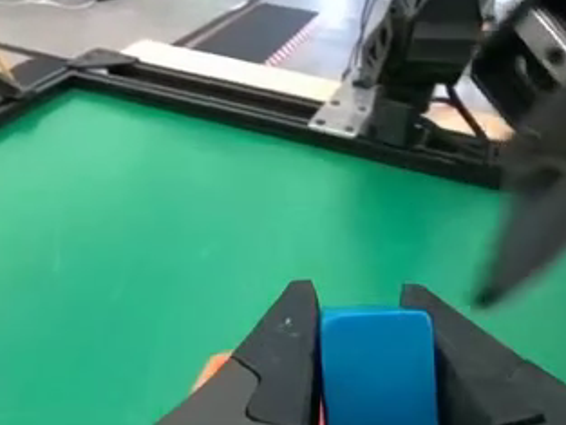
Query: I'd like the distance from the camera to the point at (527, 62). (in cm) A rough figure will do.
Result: It's roughly 18 cm from the lens.
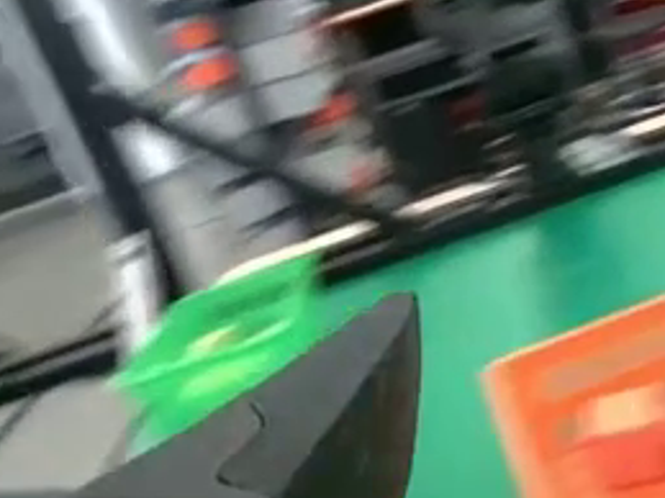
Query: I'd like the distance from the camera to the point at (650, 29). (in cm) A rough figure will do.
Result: It's roughly 309 cm from the lens.
